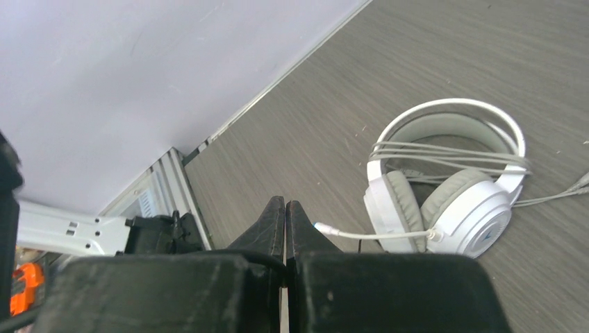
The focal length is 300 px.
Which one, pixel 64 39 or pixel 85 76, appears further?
pixel 85 76

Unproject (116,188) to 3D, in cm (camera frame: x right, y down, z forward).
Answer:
(-43.2, 4.5, 73.9)

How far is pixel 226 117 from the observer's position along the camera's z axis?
0.752 m

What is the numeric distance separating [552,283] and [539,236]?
0.158 feet

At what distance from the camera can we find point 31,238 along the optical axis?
1.159 ft

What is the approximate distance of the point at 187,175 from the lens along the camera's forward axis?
66.8 cm

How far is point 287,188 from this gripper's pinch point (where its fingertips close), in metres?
0.370

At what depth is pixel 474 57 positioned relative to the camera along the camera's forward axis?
462 millimetres

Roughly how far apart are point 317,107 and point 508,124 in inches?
12.13

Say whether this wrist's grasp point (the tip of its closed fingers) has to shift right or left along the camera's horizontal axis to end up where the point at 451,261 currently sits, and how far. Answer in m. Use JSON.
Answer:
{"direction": "right", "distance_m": 0.021}

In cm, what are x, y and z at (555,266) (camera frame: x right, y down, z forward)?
(27.6, 10.1, 31.0)

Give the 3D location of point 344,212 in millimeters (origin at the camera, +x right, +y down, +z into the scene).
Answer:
(80, 63, 449)

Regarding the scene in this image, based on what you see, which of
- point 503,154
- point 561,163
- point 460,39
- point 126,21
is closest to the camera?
point 503,154

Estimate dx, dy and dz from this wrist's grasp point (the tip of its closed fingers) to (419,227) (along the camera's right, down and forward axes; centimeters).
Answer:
(13.5, 4.0, 15.7)

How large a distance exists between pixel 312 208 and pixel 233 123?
30.0cm

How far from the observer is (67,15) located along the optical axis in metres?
0.485

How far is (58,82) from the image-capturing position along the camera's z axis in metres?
0.539

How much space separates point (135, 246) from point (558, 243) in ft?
1.677

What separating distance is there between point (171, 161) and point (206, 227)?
228 millimetres

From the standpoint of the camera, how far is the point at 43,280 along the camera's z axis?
2.314ft

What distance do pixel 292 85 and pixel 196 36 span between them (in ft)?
0.702

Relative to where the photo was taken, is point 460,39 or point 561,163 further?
point 460,39

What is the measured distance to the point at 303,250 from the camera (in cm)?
8.3

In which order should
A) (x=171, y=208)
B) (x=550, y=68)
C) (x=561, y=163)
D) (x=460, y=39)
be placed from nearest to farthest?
(x=561, y=163), (x=550, y=68), (x=460, y=39), (x=171, y=208)

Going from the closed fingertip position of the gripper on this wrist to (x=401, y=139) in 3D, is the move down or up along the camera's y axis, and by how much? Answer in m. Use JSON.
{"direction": "up", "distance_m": 0.062}

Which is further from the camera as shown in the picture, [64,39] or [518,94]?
[64,39]

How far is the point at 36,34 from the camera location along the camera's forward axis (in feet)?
1.582
